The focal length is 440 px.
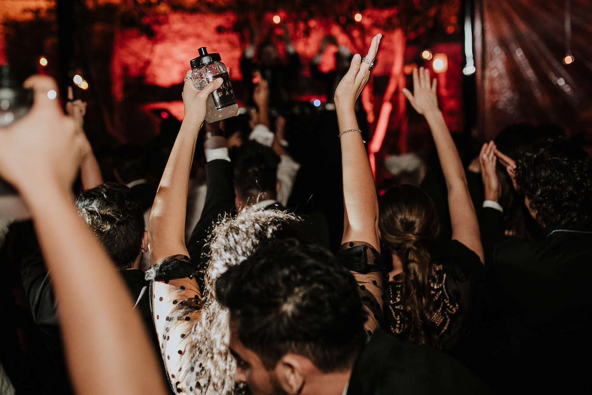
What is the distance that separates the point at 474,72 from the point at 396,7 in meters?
1.29

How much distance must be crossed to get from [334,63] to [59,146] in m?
4.66

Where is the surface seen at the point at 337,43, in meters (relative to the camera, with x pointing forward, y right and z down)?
(4.63, 0.43, -1.62)

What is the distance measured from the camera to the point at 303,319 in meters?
0.85

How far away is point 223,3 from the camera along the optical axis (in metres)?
5.37

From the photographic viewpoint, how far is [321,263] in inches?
34.6

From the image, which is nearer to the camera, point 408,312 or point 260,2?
point 408,312

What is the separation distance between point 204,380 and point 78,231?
520 mm

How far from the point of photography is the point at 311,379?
90 centimetres

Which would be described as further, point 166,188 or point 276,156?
point 276,156

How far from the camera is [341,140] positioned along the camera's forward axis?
1.39 meters

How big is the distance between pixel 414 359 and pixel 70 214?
0.70 metres

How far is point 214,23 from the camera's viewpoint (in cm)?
544

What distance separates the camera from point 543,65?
535 centimetres

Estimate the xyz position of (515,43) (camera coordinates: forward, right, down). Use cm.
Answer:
(525, 261, -183)

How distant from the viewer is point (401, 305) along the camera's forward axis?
5.45ft

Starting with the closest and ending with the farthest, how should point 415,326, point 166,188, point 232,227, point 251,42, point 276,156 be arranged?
point 232,227 → point 166,188 → point 415,326 → point 276,156 → point 251,42

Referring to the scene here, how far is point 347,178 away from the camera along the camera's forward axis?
133 cm

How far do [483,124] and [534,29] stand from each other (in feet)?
4.41

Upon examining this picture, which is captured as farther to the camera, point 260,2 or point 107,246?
point 260,2

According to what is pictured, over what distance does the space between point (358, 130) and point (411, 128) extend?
4270mm

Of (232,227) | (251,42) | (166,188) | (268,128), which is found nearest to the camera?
(232,227)

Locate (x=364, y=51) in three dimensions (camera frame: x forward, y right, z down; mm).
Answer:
(5366, 839, -1778)
